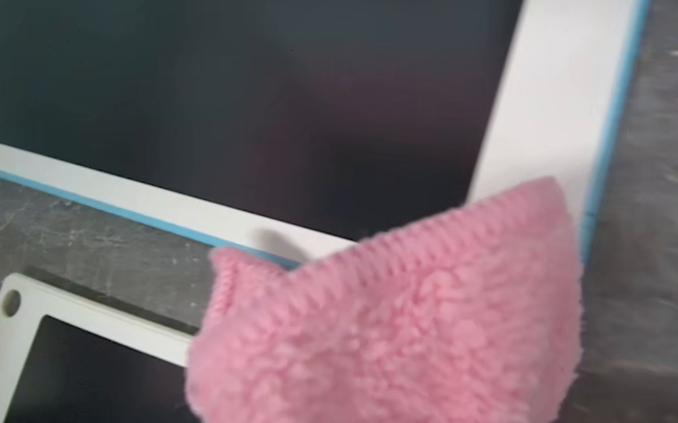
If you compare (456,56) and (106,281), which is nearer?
(456,56)

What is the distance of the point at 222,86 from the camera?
16.0cm

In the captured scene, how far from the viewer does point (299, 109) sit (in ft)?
0.47

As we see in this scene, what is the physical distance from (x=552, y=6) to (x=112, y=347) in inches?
6.15

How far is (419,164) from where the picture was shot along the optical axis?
0.399 ft

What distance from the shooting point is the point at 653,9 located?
112 mm

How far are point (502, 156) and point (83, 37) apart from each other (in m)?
0.17

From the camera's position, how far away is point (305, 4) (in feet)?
0.51

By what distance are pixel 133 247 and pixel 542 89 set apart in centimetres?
13.1

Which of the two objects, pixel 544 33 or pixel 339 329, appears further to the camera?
pixel 544 33

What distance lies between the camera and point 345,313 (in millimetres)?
67

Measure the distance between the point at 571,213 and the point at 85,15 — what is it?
19.1 centimetres

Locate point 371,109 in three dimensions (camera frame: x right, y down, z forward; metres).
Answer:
(0.010, -0.026, 0.133)

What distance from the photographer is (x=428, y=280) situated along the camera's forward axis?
7.0cm

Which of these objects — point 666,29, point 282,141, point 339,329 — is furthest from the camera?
point 282,141

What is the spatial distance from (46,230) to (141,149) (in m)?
0.05

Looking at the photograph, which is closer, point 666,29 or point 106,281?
point 666,29

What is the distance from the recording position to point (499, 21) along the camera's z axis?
0.414 feet

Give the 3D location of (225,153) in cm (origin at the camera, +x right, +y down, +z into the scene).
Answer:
(-3.4, -1.6, 15.1)

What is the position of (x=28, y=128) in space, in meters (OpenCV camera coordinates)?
(-0.113, -0.027, 0.196)

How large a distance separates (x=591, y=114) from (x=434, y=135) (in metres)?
0.04

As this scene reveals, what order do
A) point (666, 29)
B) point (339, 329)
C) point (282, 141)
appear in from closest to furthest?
1. point (339, 329)
2. point (666, 29)
3. point (282, 141)

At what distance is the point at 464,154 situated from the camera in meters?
0.12
